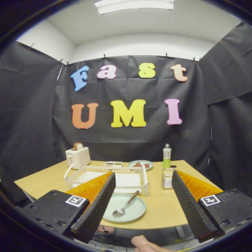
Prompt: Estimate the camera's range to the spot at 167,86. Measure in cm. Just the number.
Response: 106.6

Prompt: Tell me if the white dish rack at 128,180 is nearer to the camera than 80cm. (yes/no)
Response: yes

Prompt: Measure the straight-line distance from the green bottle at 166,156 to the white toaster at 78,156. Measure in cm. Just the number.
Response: 65.5

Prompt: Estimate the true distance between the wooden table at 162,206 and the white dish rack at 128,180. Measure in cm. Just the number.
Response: 29.7

